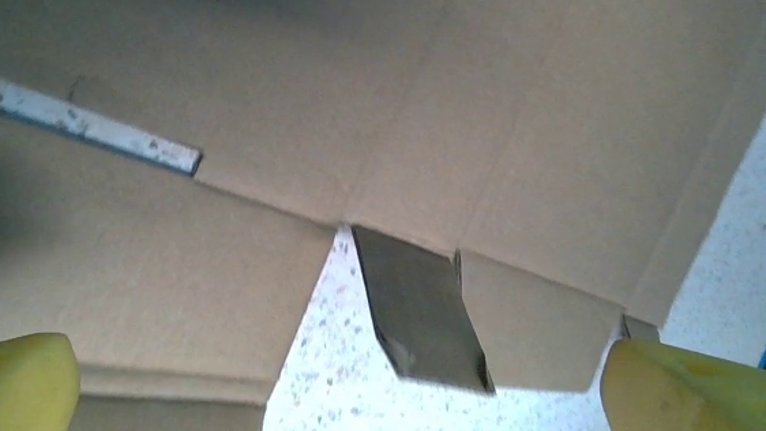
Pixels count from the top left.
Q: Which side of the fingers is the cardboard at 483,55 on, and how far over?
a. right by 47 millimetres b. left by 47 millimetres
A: a. right by 47 millimetres
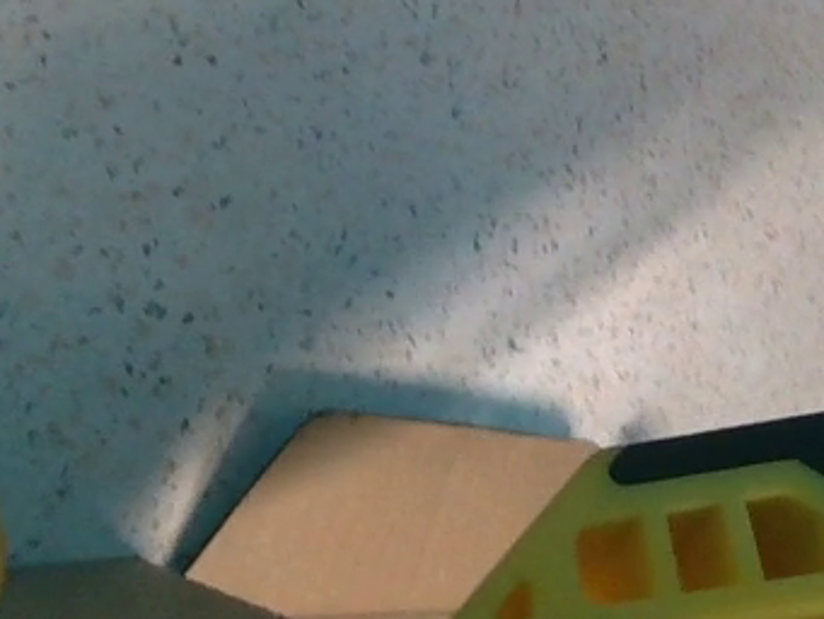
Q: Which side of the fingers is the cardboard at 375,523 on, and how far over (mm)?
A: left by 13 millimetres
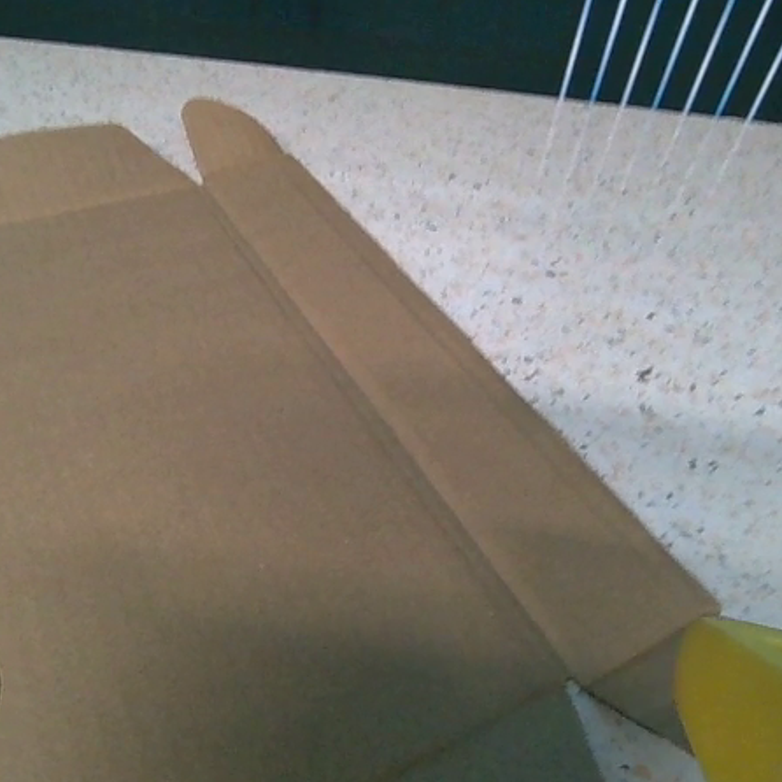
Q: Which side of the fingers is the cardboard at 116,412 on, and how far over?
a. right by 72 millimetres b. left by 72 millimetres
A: b. left by 72 millimetres
